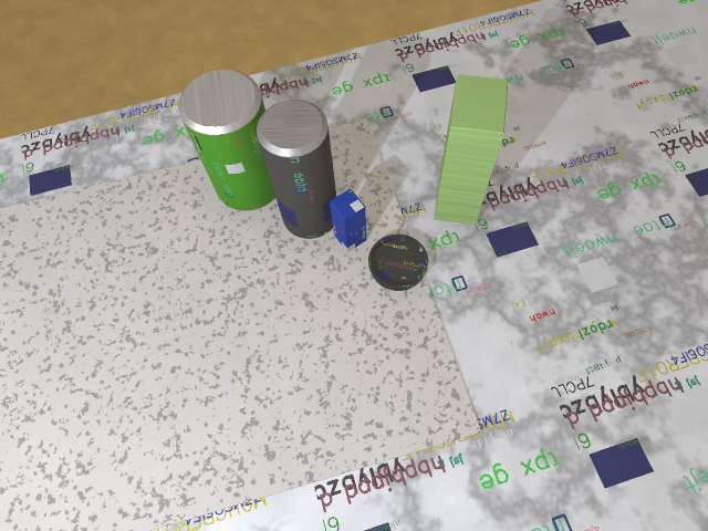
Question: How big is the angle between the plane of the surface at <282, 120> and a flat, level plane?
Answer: 0°

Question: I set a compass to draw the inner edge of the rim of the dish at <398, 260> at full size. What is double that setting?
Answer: 0.050 m

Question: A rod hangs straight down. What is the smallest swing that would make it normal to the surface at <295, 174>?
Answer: 90°

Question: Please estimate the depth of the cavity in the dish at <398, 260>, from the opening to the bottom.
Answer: 0.008 m

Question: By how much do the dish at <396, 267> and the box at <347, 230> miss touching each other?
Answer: 0.011 m

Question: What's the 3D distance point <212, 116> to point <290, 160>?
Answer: 0.077 m

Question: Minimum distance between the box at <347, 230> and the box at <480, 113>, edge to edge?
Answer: 0.067 m

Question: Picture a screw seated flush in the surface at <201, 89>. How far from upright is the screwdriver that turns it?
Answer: 0°

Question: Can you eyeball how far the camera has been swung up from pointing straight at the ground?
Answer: 25°

